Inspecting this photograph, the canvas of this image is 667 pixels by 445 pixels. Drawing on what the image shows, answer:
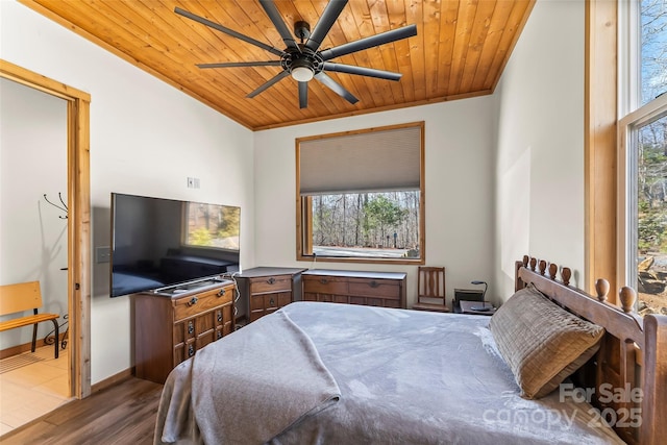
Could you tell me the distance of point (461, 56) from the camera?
2.63 m

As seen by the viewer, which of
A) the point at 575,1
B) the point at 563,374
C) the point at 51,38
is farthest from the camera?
the point at 51,38

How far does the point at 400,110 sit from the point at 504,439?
11.5 ft

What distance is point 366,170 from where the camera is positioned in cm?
382

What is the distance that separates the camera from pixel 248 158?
169 inches

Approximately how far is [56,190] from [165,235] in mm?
1914

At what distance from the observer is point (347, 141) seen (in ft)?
12.9

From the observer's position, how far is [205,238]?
3.00 m

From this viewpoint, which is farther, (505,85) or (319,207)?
(319,207)

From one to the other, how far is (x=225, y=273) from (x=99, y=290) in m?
1.14

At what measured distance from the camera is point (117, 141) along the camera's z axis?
2.51 metres

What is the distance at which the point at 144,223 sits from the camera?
2.42 m

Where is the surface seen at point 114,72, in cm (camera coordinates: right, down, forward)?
(-192, -132, 249)

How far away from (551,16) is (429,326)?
201 centimetres

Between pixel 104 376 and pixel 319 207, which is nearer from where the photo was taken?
pixel 104 376

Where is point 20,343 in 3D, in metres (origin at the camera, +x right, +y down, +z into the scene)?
(-3.28, 1.26, 2.97)

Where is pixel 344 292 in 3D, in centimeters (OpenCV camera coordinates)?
(13, 84, 343)

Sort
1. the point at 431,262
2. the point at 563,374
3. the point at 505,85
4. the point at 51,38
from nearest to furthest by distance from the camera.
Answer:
the point at 563,374, the point at 51,38, the point at 505,85, the point at 431,262

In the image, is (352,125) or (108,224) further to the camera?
(352,125)

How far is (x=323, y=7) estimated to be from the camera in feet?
6.69

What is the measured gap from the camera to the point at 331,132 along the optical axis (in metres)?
4.00

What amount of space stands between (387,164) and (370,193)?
44cm

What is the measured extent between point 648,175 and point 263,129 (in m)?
4.18
